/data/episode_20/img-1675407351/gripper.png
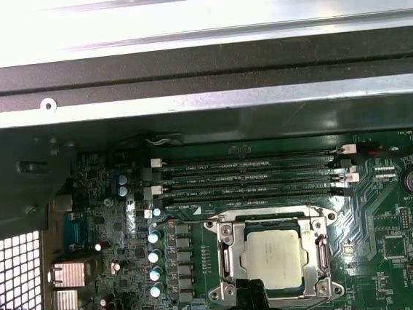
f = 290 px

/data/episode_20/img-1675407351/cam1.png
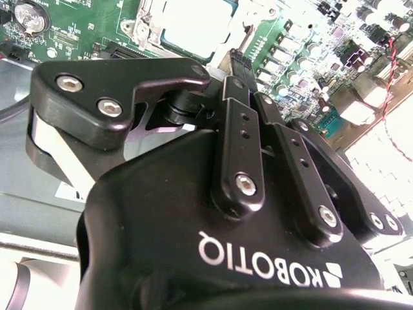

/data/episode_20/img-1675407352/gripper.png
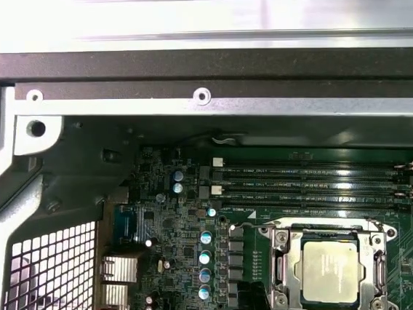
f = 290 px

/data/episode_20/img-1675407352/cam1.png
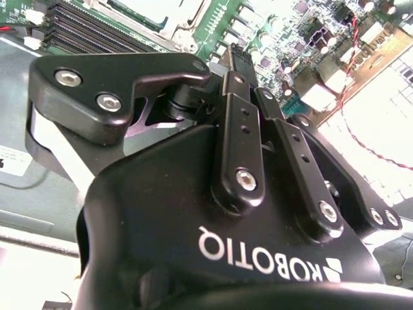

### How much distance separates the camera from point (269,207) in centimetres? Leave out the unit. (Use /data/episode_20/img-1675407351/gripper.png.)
22.2

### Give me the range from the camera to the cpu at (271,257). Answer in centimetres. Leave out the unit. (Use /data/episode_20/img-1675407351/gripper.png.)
21.2

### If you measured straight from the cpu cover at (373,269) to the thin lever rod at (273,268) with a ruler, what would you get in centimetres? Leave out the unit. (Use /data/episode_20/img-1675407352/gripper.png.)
7.2

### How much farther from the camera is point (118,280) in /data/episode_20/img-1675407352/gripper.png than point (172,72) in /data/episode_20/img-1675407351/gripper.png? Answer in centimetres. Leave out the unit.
11.5

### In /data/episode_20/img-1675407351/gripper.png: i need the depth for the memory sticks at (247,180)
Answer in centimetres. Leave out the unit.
22.5

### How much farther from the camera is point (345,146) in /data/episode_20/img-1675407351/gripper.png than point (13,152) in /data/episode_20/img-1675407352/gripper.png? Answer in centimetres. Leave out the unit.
11.9

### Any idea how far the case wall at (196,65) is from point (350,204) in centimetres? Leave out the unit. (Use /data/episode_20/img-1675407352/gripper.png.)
18.3

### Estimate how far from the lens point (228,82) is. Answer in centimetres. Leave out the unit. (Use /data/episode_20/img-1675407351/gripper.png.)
8.3

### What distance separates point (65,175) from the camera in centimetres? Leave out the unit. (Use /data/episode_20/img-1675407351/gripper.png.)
19.2

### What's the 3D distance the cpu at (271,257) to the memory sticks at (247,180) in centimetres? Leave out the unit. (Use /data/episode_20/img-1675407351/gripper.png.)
6.0

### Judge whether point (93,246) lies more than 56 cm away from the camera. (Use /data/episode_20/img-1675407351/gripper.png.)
no

